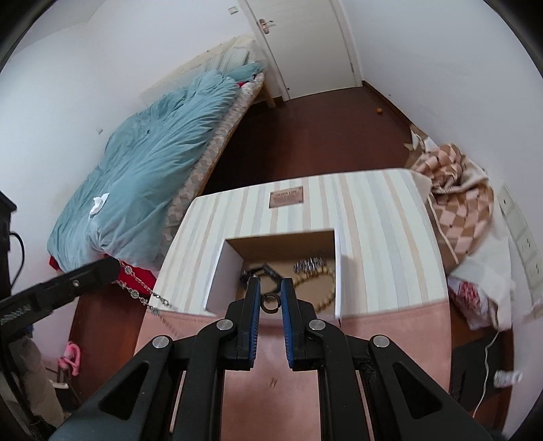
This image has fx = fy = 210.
<question>Given 0.97m, is point (225, 199) nearer the camera than that? True or false?</question>
<answer>True.</answer>
<question>What is the direct line distance between point (264, 102) and point (399, 323) in m?</question>
<answer>Somewhere around 2.442m.</answer>
<question>does point (360, 358) exceed 0.1m in distance from the camera
True or false?</question>
<answer>False.</answer>
<question>What distance separates point (374, 188) from point (225, 199) in m?</question>
<answer>About 0.347m, straight-line.</answer>
<question>Say the depth of point (306, 67). (Unit: m)</question>
<answer>1.683m or so.</answer>
<question>In terms of depth, which comes first from the camera: point (298, 67) or point (264, 102)?</question>
<answer>Looks like point (298, 67).</answer>
<question>Range to point (399, 323) in m?</question>
<answer>Somewhere near 0.224m.</answer>
